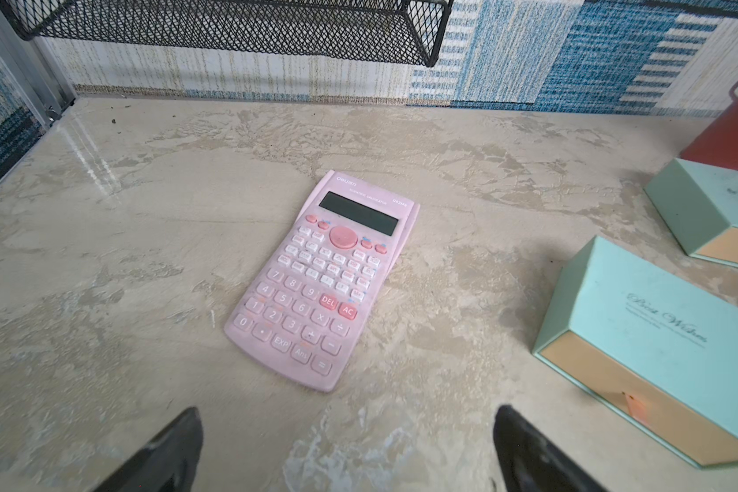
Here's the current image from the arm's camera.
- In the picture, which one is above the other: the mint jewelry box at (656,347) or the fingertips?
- the mint jewelry box at (656,347)
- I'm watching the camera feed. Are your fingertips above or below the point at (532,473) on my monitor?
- above
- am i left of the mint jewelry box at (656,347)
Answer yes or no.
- yes
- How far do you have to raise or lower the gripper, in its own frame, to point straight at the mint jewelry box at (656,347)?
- 0.021 m down
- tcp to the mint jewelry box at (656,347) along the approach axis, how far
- 0.050 m
